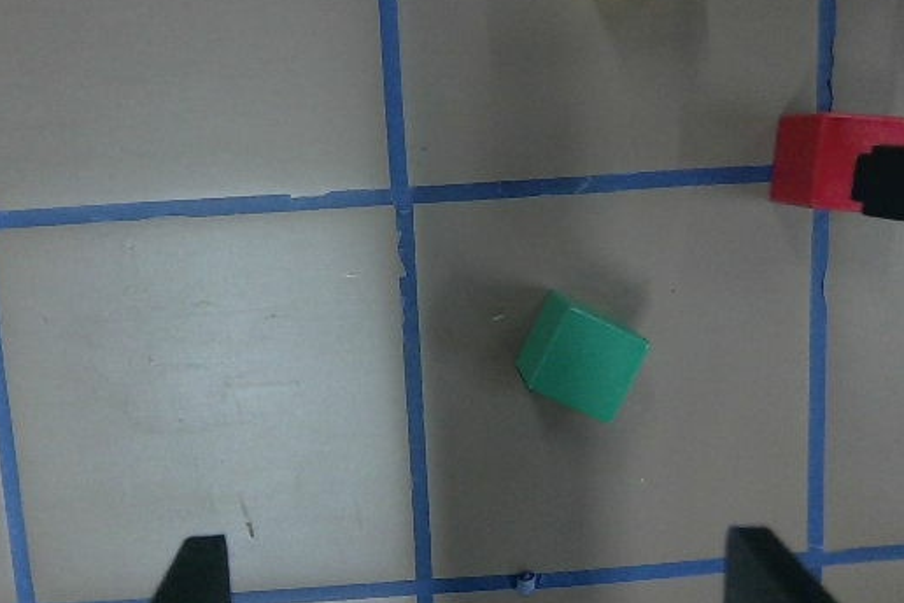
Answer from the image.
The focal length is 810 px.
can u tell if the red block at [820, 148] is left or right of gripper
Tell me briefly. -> Compared with the jaws, the red block at [820, 148] is off to the right.
